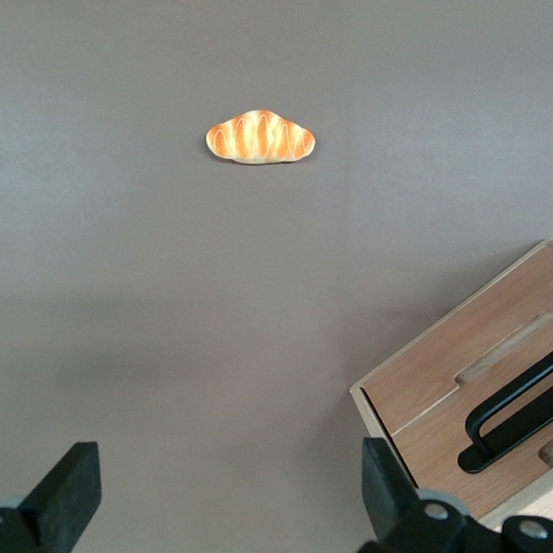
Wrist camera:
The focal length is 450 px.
the toy croissant at pixel x=256, y=137 len (inches): 5.3
grip width for the toy croissant at pixel x=256, y=137 (inches): 2.6
